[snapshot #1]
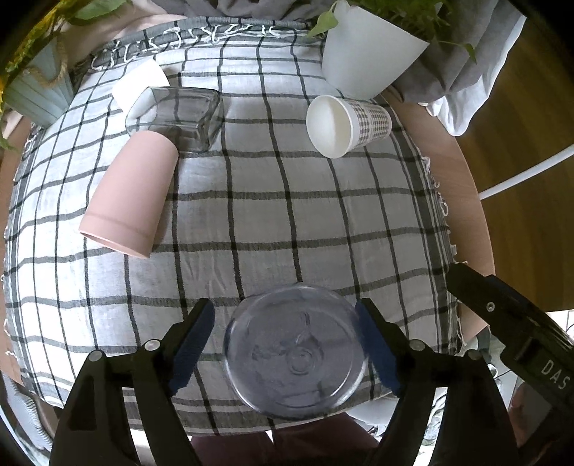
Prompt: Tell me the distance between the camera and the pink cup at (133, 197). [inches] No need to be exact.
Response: 6 inches

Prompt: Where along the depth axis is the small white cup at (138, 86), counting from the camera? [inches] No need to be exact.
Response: 7 inches

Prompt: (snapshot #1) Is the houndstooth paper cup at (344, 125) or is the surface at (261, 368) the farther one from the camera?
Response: the houndstooth paper cup at (344, 125)

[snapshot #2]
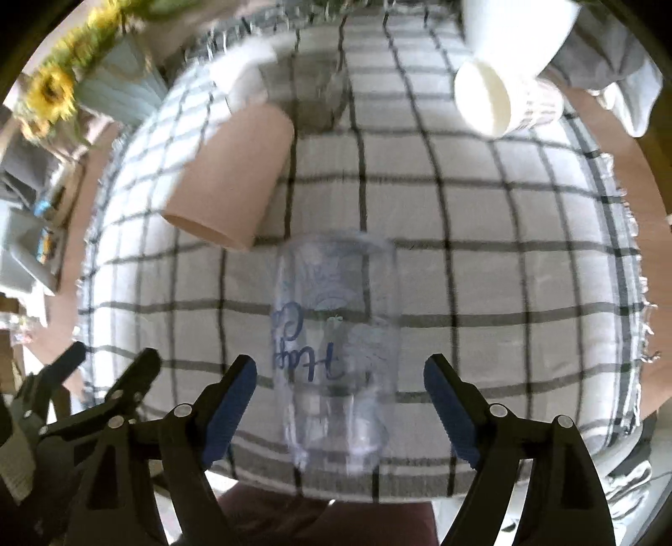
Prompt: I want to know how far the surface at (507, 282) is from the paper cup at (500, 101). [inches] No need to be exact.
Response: 6 inches

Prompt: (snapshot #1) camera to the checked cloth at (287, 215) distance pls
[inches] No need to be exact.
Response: 9 inches

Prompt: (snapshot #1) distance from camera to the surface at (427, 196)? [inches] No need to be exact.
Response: 10 inches

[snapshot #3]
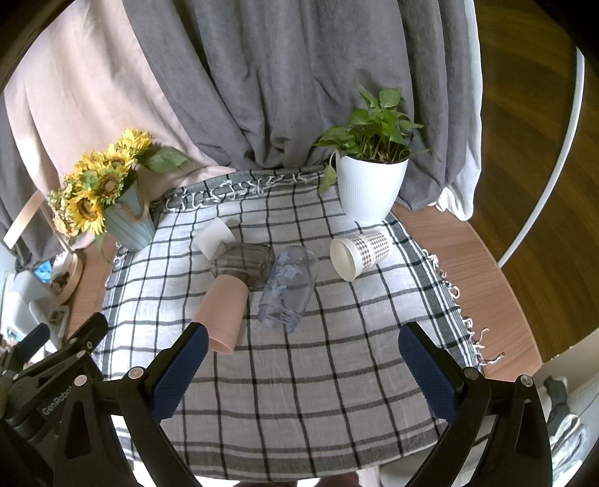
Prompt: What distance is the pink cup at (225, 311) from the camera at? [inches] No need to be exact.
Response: 12 inches

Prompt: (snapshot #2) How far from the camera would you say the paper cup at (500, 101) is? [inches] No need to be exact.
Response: 5 inches

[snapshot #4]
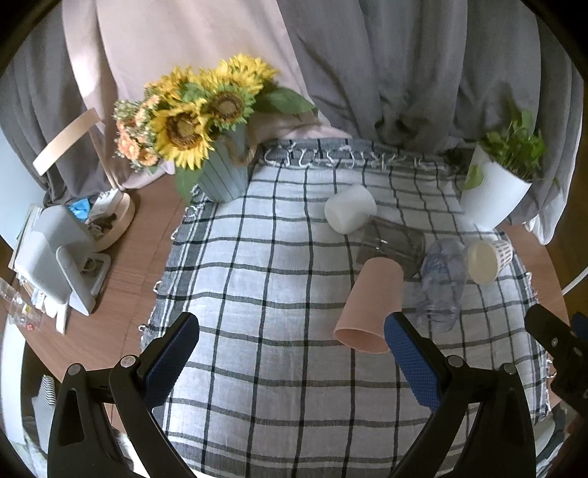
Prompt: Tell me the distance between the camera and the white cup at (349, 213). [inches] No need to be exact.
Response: 13 inches

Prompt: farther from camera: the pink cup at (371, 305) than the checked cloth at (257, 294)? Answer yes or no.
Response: no

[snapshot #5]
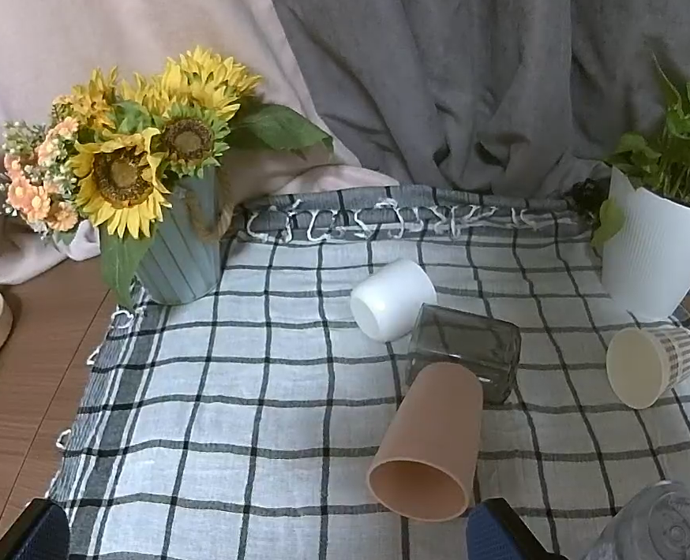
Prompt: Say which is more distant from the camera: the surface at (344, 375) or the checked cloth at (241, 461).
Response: the surface at (344, 375)

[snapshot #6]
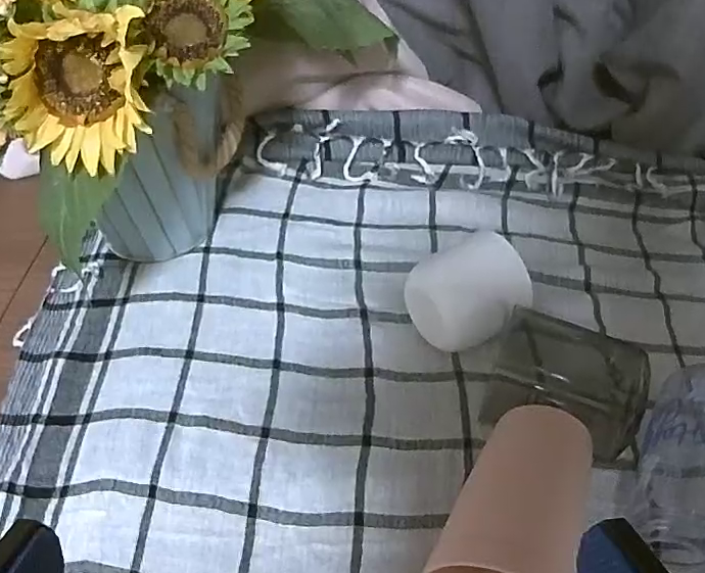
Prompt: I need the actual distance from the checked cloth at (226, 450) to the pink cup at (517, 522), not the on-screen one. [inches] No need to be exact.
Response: 7 inches

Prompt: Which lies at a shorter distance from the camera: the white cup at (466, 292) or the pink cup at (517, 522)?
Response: the pink cup

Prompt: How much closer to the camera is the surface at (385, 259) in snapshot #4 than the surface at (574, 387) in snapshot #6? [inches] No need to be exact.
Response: 3 inches

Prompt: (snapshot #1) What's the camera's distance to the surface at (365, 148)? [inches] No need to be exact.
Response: 10 inches

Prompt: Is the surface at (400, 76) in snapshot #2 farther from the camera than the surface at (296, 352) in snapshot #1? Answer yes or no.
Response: yes

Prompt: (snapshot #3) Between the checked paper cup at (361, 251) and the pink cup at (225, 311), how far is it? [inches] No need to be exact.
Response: 9 inches

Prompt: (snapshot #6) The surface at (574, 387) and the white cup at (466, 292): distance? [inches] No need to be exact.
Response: 4 inches

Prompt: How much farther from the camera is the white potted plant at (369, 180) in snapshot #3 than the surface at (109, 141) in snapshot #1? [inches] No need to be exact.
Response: 7 inches

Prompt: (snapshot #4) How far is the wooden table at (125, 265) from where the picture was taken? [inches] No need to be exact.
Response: 15 inches

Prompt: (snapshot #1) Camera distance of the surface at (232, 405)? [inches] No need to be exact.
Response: 7 inches

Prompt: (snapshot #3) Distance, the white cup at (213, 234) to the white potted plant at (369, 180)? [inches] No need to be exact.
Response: 12 inches

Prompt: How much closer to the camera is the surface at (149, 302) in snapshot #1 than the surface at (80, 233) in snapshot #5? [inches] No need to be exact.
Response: 18 inches

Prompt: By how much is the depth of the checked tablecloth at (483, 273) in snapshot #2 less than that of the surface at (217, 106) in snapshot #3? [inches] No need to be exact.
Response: 8 inches

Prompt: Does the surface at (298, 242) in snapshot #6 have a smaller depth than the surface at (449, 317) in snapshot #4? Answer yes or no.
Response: no

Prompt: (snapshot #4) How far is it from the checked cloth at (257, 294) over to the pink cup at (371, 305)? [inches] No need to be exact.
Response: 6 inches

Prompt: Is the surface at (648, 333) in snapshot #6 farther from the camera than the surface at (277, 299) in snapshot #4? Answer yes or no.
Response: yes

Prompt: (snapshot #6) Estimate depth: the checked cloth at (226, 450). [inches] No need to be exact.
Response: 14 inches

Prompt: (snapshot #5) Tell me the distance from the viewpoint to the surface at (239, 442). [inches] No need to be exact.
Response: 15 inches

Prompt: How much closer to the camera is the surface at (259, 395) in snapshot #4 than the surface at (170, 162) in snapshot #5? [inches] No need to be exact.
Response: 5 inches

